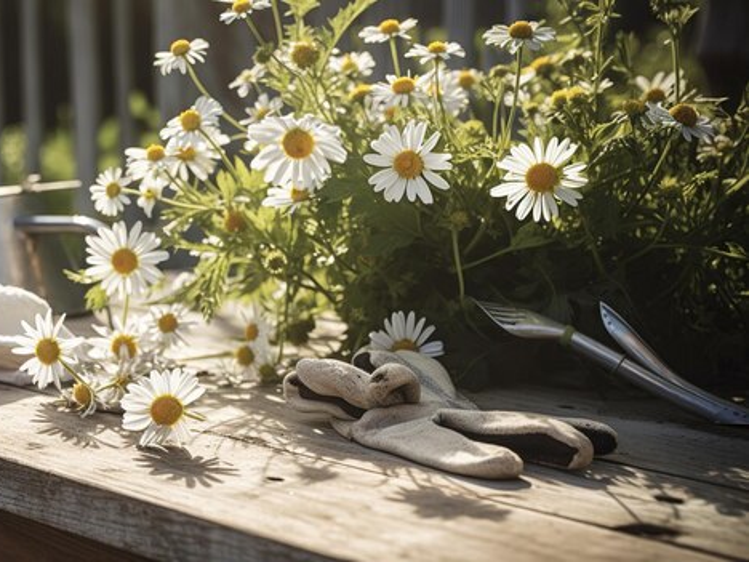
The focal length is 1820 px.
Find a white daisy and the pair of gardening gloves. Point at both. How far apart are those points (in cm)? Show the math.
White daisy: pixel (540, 178), depth: about 122.0 cm
Pair of gardening gloves: pixel (437, 418), depth: about 117.8 cm
Difference across the image: about 17.4 cm
Depth difference = 122.0 - 117.8 = 4.2 cm
Total distance = sqrt(difference across the image^2 + depth difference^2) = sqrt(17.4^2 + 4.2^2) = 17.9 cm
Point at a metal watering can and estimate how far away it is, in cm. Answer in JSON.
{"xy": [16, 240], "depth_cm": 161.5}
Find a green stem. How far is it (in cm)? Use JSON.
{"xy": [514, 101], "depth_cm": 129.4}
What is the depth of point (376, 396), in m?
1.196
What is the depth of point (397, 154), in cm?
124.1
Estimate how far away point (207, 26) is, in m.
2.134
